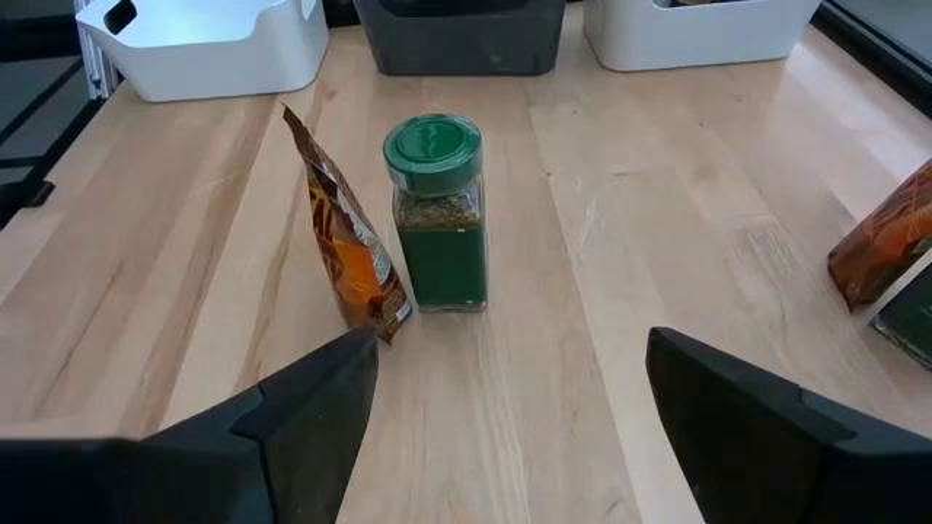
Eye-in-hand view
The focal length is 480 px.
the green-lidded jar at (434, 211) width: 0.043 m
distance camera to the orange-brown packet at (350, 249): 0.211 m
